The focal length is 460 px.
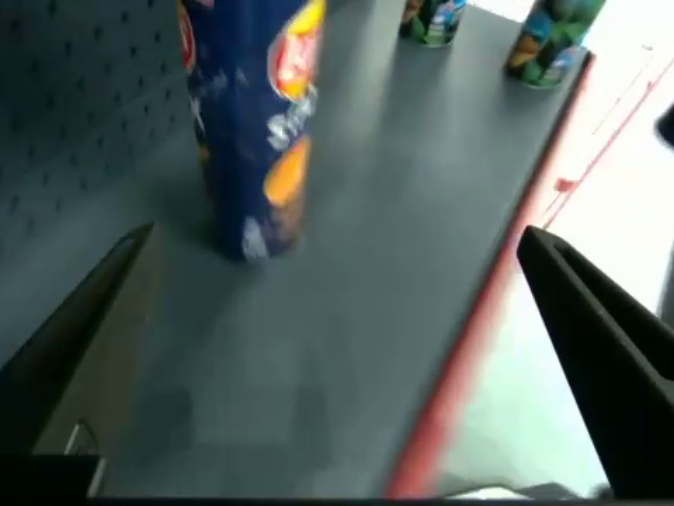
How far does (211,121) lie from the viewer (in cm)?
24.4

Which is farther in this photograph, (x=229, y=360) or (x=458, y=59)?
(x=458, y=59)

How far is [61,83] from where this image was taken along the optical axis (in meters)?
0.287

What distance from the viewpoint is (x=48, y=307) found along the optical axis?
0.955ft

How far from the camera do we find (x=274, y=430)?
26.1cm

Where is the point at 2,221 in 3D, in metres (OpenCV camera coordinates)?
(-0.223, -0.021, 0.291)

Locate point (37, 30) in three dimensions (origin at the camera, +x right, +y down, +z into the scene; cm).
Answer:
(-17.6, -13.0, 25.9)

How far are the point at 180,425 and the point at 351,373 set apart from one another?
0.106 m

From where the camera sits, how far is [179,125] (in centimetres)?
40.3

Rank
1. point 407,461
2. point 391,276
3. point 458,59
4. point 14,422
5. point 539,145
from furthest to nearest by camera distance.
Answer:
point 458,59 → point 539,145 → point 391,276 → point 407,461 → point 14,422

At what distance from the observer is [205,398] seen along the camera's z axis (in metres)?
0.267

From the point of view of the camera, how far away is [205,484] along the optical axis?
0.240 m

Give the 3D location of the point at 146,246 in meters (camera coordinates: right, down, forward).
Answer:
(-0.048, -0.001, 0.113)

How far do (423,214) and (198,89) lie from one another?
0.204 m

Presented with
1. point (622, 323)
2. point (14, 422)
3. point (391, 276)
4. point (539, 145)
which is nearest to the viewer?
point (14, 422)

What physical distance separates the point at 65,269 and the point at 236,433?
0.170 metres

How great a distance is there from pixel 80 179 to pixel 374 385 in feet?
0.855

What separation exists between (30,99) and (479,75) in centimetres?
43.4

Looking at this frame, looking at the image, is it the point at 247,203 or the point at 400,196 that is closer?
the point at 247,203

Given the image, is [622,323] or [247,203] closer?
[622,323]

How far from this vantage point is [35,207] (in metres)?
0.311

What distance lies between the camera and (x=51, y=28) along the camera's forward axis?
266 mm

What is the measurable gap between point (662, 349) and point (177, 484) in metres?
0.234
